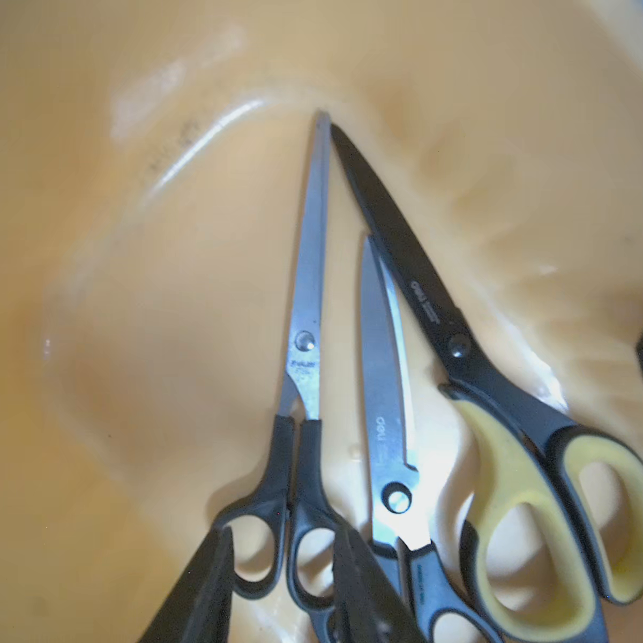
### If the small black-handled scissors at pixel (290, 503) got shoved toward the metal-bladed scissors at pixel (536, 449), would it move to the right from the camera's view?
yes

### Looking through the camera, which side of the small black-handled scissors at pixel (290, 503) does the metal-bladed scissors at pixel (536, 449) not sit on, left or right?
left

